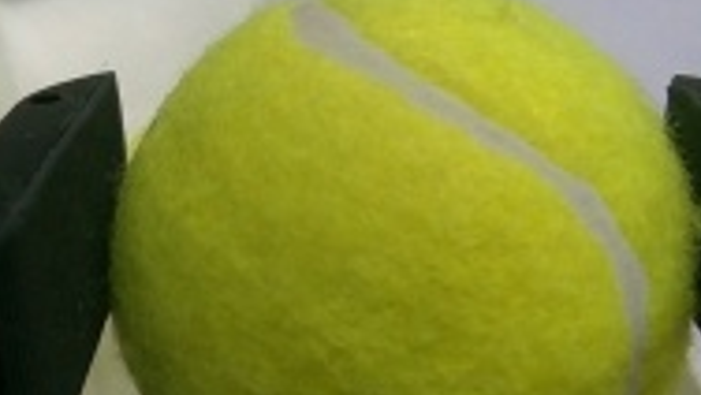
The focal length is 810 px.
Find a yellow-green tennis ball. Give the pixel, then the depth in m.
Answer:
[397,258], 0.077 m

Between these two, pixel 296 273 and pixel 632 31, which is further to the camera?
pixel 632 31

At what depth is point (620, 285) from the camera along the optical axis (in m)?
0.081

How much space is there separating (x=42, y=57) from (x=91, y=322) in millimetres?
192

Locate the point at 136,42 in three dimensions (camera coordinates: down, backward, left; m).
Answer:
(-0.052, -0.272, 0.072)

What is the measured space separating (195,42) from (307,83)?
0.200m

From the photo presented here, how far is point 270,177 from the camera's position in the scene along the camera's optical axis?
8.2 cm

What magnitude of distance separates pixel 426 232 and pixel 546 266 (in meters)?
0.012

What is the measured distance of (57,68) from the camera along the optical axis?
0.263 metres

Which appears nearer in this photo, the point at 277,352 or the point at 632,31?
the point at 277,352

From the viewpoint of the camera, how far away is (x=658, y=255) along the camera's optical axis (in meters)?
0.086

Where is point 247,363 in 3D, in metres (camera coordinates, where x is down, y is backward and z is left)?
(0.017, -0.082, 0.010)

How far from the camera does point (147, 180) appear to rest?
3.70 inches

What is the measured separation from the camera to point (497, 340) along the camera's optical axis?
77 mm

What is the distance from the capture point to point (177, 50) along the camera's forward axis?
0.891ft

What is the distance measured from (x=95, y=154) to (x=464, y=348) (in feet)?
0.165

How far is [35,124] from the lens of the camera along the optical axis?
0.304 feet
